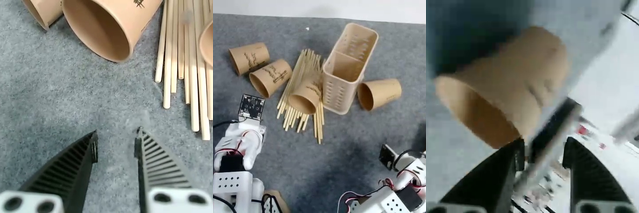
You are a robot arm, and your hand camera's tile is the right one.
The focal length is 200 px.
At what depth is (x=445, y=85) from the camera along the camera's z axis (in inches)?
5.36

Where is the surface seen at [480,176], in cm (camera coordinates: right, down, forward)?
(-2.4, 3.2, 9.3)

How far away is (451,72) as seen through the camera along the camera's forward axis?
5.51 inches

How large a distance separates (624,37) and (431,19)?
21.15 inches

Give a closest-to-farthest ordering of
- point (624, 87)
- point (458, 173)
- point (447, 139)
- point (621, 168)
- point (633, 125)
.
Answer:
point (447, 139), point (458, 173), point (624, 87), point (633, 125), point (621, 168)

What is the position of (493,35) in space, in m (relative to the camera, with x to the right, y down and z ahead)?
(-0.029, -0.053, 0.151)

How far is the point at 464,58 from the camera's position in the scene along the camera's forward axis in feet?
0.47

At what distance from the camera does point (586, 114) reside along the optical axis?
1000 millimetres

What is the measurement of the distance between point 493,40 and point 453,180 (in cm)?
18.2

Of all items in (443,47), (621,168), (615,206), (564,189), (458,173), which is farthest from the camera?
(564,189)

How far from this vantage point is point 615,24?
46.3 centimetres

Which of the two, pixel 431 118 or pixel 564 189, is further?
pixel 564 189

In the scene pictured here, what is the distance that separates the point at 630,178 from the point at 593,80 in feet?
2.79

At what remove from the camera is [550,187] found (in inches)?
62.79

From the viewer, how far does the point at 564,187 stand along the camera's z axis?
1.53 m

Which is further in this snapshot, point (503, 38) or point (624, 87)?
point (624, 87)

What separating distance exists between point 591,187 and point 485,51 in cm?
12.0

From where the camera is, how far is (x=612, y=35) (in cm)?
50.3

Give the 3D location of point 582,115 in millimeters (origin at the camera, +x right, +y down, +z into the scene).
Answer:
(257, 45, 1022)

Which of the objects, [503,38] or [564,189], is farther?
[564,189]

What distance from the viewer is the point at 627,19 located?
1.595ft

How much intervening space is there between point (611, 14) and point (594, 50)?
0.09 metres

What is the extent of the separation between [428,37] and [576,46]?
25.8 cm
